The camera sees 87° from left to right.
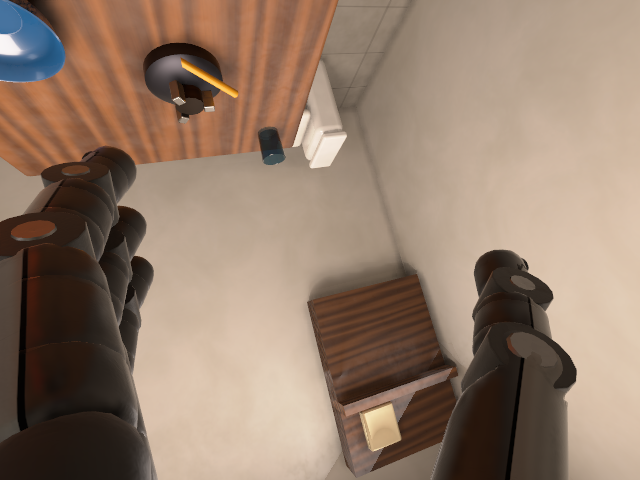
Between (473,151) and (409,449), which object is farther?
(409,449)

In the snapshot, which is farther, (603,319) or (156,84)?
(603,319)

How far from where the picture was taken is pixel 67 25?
0.54 metres

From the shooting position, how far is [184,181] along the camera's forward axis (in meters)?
2.05

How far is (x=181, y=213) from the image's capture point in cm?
200.0

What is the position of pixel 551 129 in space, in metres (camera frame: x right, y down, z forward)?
(0.788, -0.376, 1.146)

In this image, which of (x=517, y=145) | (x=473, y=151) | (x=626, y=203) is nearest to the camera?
(x=626, y=203)

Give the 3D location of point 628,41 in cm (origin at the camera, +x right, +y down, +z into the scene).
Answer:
(83.0, -53.4, 90.5)

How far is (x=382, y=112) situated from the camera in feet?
7.05

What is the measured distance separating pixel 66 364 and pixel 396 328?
2035 mm

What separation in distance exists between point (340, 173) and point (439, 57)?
37.00 inches

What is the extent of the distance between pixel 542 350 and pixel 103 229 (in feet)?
0.38

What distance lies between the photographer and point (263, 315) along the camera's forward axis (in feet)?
6.45

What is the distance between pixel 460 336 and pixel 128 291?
1.96 meters

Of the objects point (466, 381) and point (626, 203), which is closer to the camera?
point (466, 381)

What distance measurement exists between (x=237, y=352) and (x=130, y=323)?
1.91 m

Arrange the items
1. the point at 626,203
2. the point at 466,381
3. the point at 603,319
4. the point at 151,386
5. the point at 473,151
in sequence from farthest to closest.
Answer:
the point at 151,386 > the point at 473,151 > the point at 603,319 > the point at 626,203 > the point at 466,381

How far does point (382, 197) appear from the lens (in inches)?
92.62

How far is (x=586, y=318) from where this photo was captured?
115.2cm

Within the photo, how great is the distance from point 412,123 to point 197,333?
166.6cm

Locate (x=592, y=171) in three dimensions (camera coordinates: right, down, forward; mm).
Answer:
(849, -213, 1049)

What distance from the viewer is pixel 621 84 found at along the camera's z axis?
93.7 cm

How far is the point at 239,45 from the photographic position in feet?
2.19
